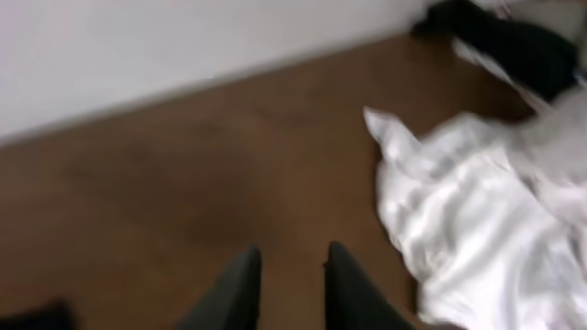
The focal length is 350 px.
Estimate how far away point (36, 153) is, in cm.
53.1
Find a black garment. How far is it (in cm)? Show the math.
Location: (535, 54)
Endpoints: (430, 7), (576, 79)
Size in pixels = √((576 - 430)² + (79 - 7)²) = 163 px
Real size ≈ 29.4 cm
Distance from the camera = focal length · real size / size in pixels = 350 · 29.4 / 163 = 63.1 cm
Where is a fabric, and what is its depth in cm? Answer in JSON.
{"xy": [508, 241], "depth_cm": 44.5}
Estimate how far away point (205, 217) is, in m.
0.48
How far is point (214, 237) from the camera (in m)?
0.46
